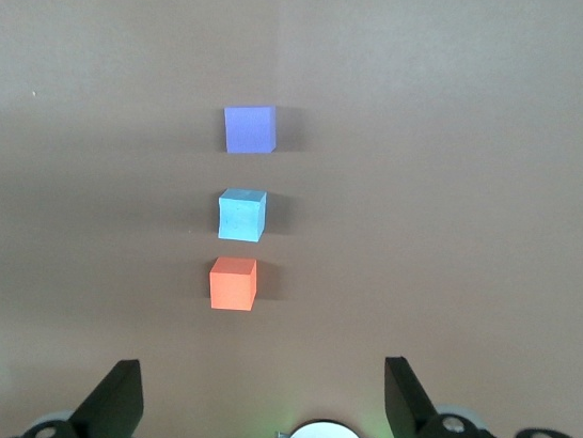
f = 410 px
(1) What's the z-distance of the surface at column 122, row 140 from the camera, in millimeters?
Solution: 627 mm.
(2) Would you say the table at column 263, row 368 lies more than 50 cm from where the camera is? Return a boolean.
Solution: True
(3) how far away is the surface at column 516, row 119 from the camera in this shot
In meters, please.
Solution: 0.562 m.
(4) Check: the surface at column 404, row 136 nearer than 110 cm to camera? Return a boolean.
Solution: True
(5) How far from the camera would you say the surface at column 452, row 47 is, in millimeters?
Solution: 541 mm.
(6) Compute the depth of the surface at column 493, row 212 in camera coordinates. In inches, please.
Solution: 23.9 in.
